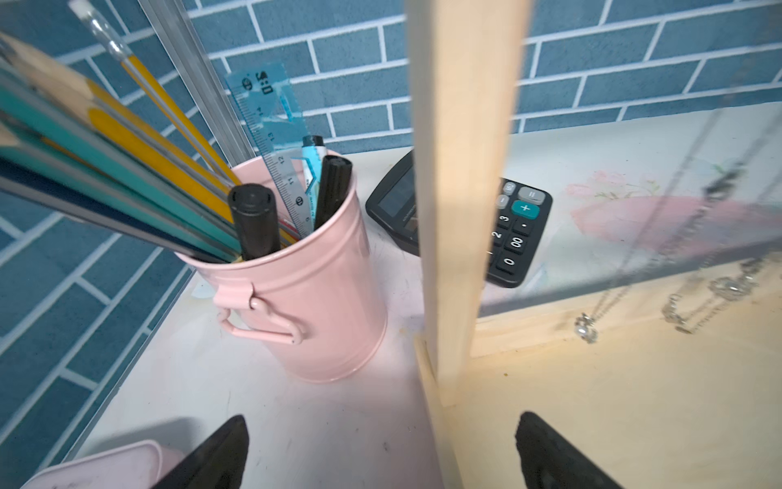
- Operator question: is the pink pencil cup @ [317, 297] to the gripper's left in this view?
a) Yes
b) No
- a
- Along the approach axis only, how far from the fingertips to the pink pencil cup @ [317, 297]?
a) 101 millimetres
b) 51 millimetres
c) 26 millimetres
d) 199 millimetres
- b
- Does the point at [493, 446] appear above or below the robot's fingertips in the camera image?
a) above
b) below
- b
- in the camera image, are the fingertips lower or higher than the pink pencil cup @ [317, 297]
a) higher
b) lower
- b
